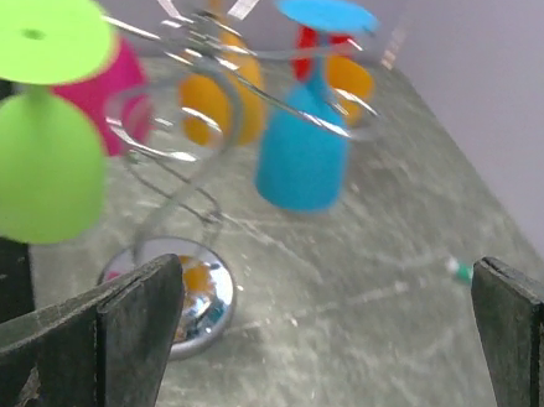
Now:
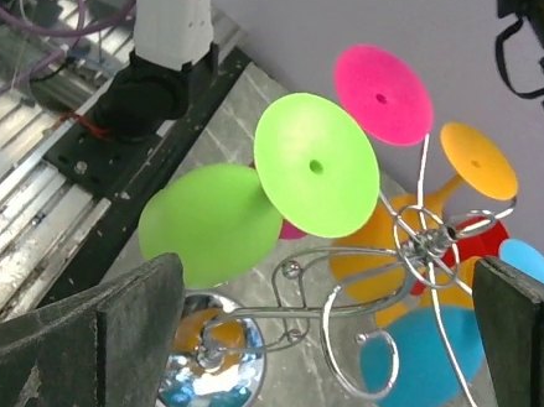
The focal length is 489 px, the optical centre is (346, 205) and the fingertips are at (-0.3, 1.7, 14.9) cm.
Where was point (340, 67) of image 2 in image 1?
out of view
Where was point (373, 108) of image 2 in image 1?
out of view
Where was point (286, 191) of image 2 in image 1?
[22, 66]
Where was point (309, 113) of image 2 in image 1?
out of view
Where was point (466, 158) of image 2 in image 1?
out of view
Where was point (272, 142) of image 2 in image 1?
out of view
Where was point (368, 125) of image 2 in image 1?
out of view
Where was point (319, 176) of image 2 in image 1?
[43, 39]
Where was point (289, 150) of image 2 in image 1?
out of view
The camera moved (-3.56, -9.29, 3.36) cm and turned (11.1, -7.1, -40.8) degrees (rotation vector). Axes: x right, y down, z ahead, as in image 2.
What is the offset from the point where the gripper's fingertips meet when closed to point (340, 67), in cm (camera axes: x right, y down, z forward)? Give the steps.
In image 1: out of view, so can't triangulate
Depth ≈ 30.6 cm
Right of the camera = (x - centre x) * depth / focal length = (340 - 346) * 30.6 / 489 = -0.4 cm
Down from the camera = (y - centre y) * depth / focal length = (67 - 205) * 30.6 / 489 = -8.6 cm
Offset = (right, down, depth) - fingertips = (-0.4, -8.6, 30.6) - (-0.3, 1.7, 14.9) = (-0.1, -10.3, 15.7) cm
Between the fingers? no
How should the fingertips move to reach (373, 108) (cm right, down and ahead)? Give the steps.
In image 1: out of view, so can't triangulate
Depth ≈ 30.7 cm
Right of the camera = (x - centre x) * depth / focal length = (373 - 346) * 30.7 / 489 = 1.7 cm
Down from the camera = (y - centre y) * depth / focal length = (108 - 205) * 30.7 / 489 = -6.1 cm
Offset = (right, down, depth) - fingertips = (1.7, -6.1, 30.7) - (-0.3, 1.7, 14.9) = (2.0, -7.8, 15.8) cm
Between the fingers? no
